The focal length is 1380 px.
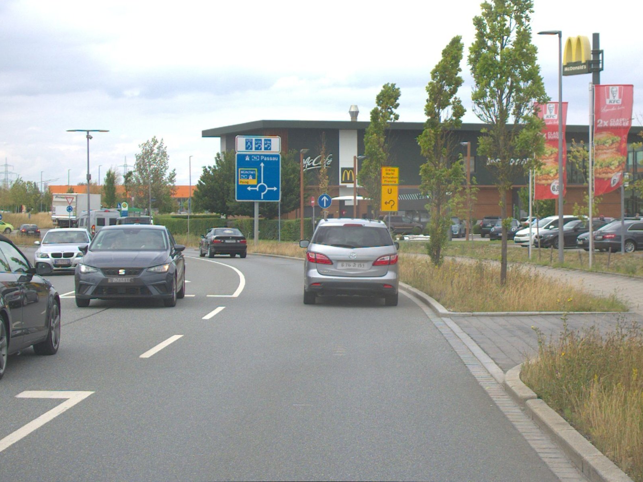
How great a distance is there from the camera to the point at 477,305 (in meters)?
24.5

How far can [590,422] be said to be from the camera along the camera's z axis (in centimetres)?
971

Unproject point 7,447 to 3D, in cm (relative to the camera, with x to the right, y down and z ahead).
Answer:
(-210, 137, 922)

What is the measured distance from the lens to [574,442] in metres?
9.25

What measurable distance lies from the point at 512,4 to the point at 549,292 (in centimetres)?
563

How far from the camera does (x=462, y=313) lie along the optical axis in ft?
72.4

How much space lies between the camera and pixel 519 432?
33.6ft

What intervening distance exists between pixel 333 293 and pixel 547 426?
1400 cm

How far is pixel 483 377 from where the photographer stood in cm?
1396

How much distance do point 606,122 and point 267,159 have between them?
2892cm

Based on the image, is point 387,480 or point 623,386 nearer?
point 387,480

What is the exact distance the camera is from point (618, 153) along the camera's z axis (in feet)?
162

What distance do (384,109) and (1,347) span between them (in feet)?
120

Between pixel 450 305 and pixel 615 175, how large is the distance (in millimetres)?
26768

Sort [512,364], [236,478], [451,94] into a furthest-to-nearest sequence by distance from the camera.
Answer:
1. [451,94]
2. [512,364]
3. [236,478]

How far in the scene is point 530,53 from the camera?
1037 inches

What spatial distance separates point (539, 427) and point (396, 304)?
1365 centimetres

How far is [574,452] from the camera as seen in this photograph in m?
9.07

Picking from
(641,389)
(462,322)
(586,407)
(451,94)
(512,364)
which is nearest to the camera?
(641,389)

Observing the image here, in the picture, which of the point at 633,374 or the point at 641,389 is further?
the point at 633,374

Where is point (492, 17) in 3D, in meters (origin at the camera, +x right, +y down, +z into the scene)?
(3.34, -4.33, 26.94)

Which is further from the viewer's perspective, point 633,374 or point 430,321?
point 430,321

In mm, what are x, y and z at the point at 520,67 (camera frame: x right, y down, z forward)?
(3812, -3301, 26360)
